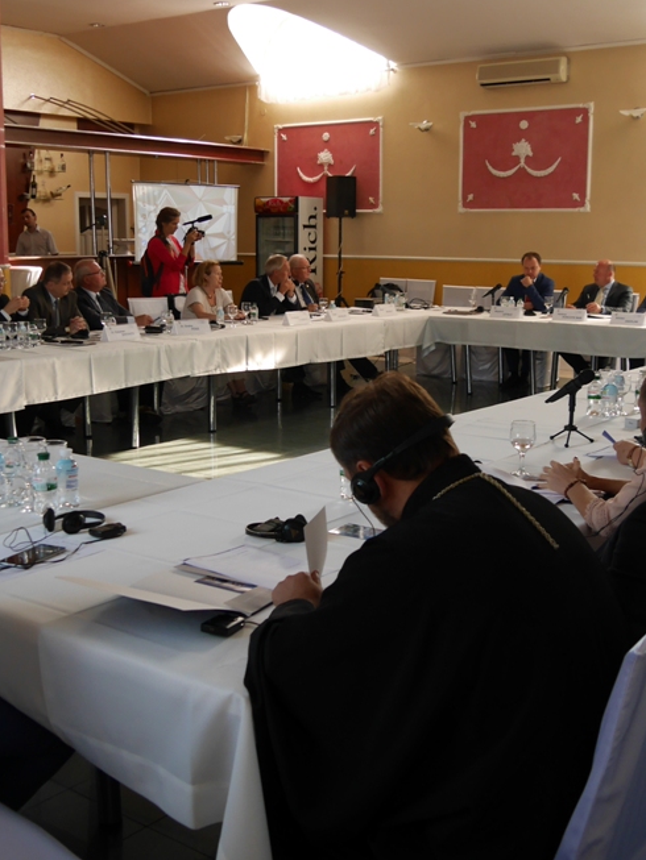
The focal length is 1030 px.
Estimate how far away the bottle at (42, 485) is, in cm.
294.5
